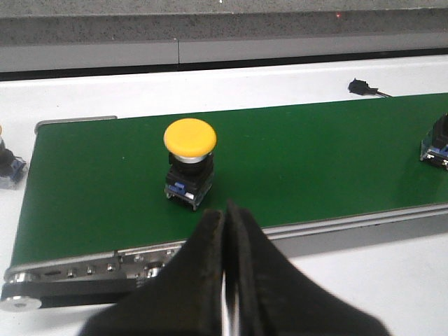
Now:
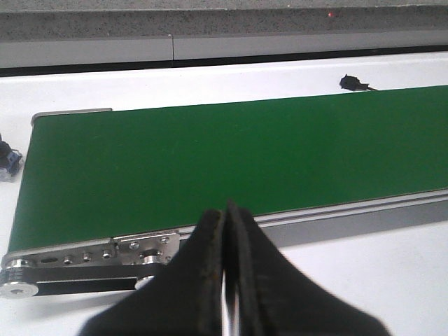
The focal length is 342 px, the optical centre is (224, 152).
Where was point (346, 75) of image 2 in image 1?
[355, 80]
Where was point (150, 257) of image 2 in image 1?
[155, 270]
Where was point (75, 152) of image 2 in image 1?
[80, 161]
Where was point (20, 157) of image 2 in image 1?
[24, 164]
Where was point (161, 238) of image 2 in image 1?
[166, 251]
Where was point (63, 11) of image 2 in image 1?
[68, 15]
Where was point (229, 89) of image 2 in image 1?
[235, 94]
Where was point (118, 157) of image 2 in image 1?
[123, 167]
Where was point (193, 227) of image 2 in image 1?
hidden
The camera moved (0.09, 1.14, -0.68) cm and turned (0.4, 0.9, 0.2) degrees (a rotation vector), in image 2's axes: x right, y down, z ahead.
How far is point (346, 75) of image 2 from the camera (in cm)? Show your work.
Match in image 1: (355, 80)
Lens distortion: small
Without the rotation = (355, 80) rotated by (-0.4, -0.9, -0.2) degrees = (348, 82)
Disparity in y = 82 - 75 = 7 px, too small to triangulate
Estimated depth ≈ 54.3 cm
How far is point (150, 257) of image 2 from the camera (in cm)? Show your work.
Match in image 1: (155, 270)
Lens distortion: small
Without the rotation = (155, 270) rotated by (-0.4, -0.9, -0.2) degrees = (150, 273)
Disparity in y = 273 - 257 = 16 px
Pixels from centre = 273 - 152 = 121 px
Depth = (focal length · move down - pixels from centre · move ahead) / disparity = (342 · 1.14 - 121 · (-0.68)) / 16 = (389.88 - (-82.28)) / 16 = 472.16 / 16 = 29.5 cm
